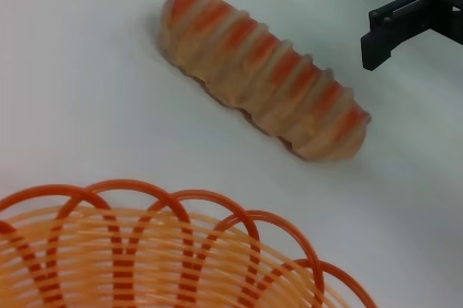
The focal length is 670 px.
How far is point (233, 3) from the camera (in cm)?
47.3
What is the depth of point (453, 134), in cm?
49.4
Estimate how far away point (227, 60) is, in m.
0.369
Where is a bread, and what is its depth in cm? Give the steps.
Location: (262, 73)
Endpoints: (163, 7), (360, 147)
Size in pixels = sqrt((360 - 163)**2 + (147 - 7)**2) = 242 px
Physical size ~ 13.6 cm
Distance = focal length * physical size / size in pixels = 670 * 13.6 / 242 = 37.7 cm
